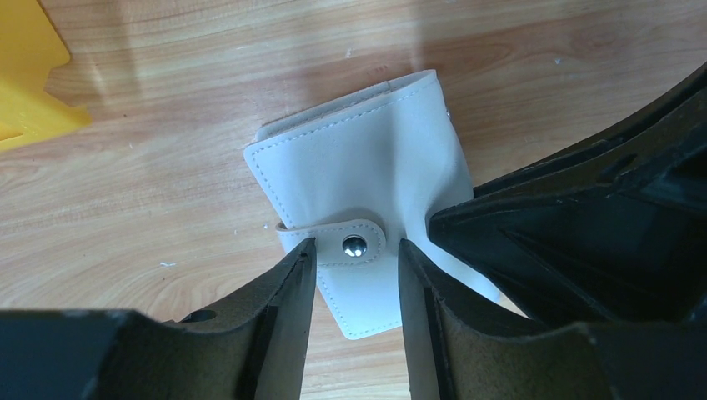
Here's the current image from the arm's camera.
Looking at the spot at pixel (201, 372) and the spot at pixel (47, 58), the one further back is the spot at pixel (47, 58).
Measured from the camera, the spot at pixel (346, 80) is 5.6 inches away.
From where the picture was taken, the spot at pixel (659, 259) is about 3.1 inches away.
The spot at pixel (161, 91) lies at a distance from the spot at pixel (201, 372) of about 5.1 inches.
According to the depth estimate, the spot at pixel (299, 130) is 5.0 inches from the camera.
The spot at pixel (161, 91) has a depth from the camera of 5.6 inches.
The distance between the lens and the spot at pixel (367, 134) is 5.0 inches.
